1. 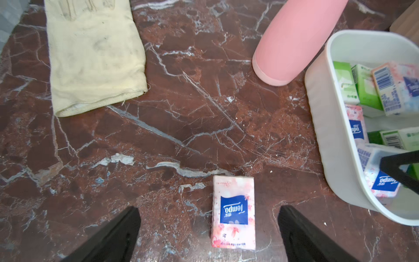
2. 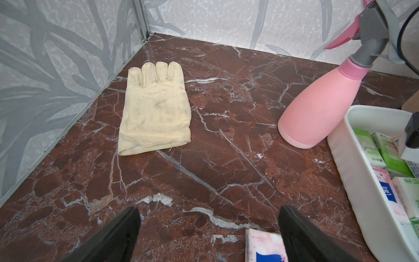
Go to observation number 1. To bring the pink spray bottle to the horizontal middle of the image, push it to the left.
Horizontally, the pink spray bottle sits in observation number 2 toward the right.
